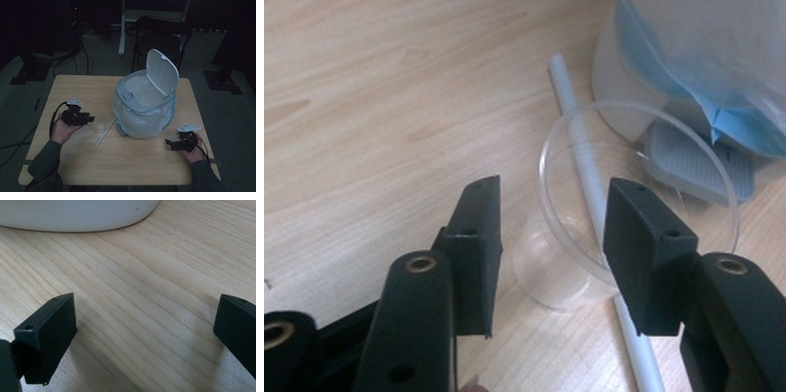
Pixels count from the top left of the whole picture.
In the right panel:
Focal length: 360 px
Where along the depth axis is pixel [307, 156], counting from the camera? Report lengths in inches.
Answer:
Depth: 8 inches.
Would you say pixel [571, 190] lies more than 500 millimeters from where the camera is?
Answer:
no
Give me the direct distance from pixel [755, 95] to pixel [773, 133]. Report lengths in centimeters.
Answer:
Close to 3 centimeters.
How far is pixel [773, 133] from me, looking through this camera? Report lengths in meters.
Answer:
It's about 0.17 meters away.
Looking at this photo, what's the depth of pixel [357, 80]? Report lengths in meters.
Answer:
Its depth is about 0.22 meters.
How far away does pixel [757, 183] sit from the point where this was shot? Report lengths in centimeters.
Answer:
I'd estimate 24 centimeters.
